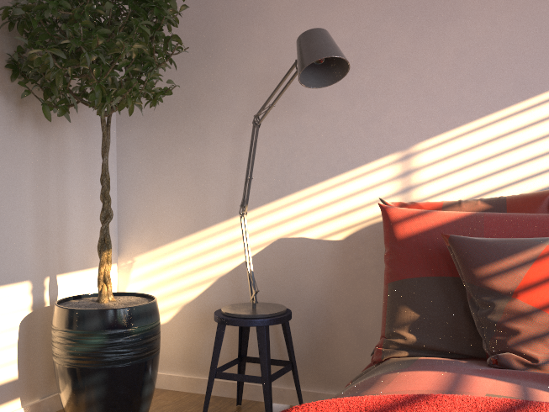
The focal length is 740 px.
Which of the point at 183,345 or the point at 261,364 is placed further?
the point at 183,345

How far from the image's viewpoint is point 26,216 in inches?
129

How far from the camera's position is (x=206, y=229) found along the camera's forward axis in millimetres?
3623

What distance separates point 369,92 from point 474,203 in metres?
0.73

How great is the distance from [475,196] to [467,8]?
0.78 metres

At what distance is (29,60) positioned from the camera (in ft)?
9.60

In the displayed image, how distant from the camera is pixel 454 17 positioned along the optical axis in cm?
306

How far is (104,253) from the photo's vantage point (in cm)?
316

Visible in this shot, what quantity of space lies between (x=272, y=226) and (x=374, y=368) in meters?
1.24

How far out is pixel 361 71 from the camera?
3249 millimetres

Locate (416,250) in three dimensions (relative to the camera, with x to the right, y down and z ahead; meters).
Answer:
(0.49, 0.15, 2.53)

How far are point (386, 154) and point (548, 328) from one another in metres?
1.30

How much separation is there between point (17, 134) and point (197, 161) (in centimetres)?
82

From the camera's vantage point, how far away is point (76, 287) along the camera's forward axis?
3.58m

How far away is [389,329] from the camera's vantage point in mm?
2449

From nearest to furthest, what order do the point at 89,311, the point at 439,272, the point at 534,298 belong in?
1. the point at 534,298
2. the point at 439,272
3. the point at 89,311

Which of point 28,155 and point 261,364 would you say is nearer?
point 261,364

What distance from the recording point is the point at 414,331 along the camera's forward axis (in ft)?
7.84

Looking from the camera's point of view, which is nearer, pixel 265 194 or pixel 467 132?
pixel 467 132

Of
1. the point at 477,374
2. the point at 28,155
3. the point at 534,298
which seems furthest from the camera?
the point at 28,155

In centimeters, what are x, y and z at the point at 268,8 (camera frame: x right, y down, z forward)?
(-3, -90, 342)

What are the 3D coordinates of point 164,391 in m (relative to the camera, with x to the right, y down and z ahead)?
(-0.54, 0.91, 3.72)

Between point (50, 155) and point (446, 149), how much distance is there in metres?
1.75
